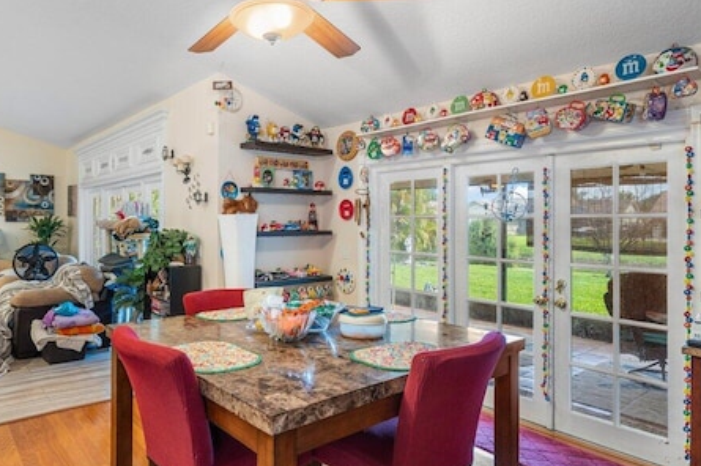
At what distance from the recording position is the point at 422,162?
382 cm

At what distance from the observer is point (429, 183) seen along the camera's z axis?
12.6 ft

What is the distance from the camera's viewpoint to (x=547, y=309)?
3.26 meters

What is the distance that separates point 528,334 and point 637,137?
1372mm

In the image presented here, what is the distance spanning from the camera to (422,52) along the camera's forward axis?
3.09m

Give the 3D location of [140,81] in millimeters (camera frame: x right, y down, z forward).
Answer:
(-1923, -1392, 4286)

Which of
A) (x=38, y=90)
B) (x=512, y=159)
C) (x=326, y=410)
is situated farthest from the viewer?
(x=38, y=90)

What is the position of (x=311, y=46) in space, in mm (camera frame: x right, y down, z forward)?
(-276, -1267, 3287)

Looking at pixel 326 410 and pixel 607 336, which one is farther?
pixel 607 336

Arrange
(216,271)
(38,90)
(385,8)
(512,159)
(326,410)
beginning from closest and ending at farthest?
(326,410) < (385,8) < (512,159) < (216,271) < (38,90)

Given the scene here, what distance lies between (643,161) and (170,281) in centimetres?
336

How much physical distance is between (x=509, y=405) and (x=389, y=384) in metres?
0.78

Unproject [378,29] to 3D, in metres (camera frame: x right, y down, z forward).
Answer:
(0.16, -1.22, 2.92)

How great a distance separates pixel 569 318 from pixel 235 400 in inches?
100

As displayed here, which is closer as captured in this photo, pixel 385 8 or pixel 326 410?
pixel 326 410

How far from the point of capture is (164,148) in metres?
4.63

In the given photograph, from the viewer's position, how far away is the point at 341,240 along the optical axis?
449cm

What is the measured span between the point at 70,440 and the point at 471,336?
2488 millimetres

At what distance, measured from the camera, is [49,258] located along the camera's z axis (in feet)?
18.3

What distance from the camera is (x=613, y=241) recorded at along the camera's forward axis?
3.04 meters

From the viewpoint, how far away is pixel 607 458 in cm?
292

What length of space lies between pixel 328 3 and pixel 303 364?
2065 mm

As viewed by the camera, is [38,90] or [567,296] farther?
[38,90]
